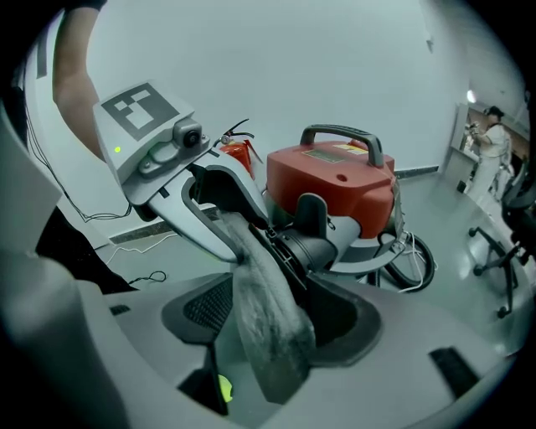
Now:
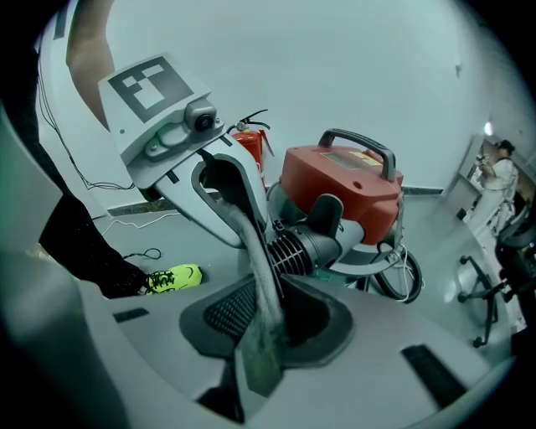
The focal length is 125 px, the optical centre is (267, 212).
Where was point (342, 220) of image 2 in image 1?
[331, 218]
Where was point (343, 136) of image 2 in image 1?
[323, 130]
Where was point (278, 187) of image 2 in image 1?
[266, 193]
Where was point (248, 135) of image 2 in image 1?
[234, 147]
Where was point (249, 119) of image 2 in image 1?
[232, 131]
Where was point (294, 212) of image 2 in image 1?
[283, 216]
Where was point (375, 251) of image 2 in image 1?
[376, 244]
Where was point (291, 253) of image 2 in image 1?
[282, 260]
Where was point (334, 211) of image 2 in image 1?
[318, 210]
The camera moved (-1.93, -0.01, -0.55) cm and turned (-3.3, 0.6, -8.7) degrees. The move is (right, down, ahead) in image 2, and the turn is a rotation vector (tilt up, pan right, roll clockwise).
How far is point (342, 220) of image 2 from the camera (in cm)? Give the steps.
Same point in image 1: (331, 218)
Lens distortion: too large to triangulate
Estimated depth ≈ 13.4 cm
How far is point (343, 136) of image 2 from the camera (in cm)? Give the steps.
Same point in image 1: (323, 130)
Lens distortion: too large to triangulate
Estimated depth ≈ 17.1 cm
